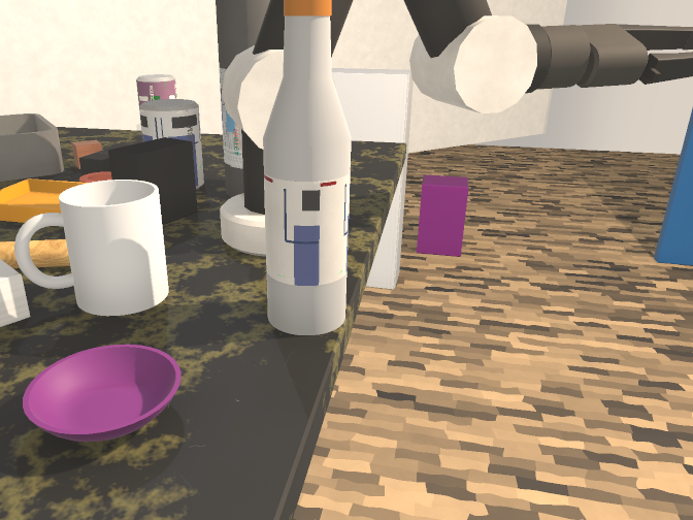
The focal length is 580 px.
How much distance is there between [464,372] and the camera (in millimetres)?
1792

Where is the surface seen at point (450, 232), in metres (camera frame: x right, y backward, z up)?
(0.452, -2.594, 0.121)

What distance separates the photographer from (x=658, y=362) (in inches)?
74.44

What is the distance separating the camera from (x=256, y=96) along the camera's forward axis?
494mm

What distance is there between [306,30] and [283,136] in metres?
0.065

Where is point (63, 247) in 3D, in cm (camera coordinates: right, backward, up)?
(-25.4, -50.3, 1.2)

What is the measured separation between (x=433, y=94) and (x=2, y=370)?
19.17 inches

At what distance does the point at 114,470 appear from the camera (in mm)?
289

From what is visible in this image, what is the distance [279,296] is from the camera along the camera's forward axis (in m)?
0.415

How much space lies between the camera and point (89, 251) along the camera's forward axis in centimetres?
41.5

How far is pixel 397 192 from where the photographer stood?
214.8 centimetres

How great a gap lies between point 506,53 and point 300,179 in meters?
0.307

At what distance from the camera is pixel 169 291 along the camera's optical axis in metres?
0.478

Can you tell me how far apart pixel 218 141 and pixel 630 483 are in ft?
3.968

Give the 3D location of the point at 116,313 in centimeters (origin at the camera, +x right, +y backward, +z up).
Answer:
(-17.8, -43.6, -4.1)

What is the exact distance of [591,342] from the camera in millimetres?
1991

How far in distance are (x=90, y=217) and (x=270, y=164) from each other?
14.0 cm
